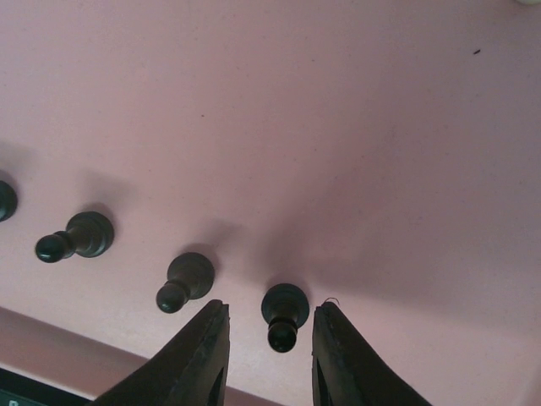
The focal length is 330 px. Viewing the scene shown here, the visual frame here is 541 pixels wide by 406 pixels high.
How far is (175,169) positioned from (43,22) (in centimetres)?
6.3

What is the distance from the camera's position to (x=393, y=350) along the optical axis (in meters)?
0.110

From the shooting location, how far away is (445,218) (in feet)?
0.332

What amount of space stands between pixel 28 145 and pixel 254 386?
0.375ft

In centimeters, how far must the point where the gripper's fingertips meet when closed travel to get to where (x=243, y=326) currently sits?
2.3

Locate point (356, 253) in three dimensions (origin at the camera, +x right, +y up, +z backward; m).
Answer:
(0.027, -0.016, -0.106)

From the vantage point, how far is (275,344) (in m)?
0.090

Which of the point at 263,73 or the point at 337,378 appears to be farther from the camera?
the point at 263,73

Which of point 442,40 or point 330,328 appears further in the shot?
point 442,40

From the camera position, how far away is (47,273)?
0.388ft

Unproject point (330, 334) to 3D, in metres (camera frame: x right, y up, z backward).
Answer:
(0.013, -0.028, -0.071)

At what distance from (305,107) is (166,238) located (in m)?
0.062

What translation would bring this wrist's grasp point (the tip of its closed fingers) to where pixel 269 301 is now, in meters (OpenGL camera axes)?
(-0.002, 0.002, -0.010)

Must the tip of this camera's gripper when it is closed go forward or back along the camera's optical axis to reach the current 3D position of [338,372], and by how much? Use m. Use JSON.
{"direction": "back", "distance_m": 0.036}

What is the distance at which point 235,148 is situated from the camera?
105 mm

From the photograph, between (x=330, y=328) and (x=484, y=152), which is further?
(x=484, y=152)

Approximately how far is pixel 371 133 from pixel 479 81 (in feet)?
0.109

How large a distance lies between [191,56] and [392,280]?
9.5cm

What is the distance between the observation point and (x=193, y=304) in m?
0.114

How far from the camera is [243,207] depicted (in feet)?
0.352

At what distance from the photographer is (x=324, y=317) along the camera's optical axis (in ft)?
0.263

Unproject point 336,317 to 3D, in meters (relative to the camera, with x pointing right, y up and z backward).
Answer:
(0.016, -0.028, -0.079)

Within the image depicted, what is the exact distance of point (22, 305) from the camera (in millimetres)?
121

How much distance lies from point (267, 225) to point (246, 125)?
32 mm

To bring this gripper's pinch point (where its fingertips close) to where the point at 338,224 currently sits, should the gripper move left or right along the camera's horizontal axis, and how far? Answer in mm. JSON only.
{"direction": "right", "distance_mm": 20}
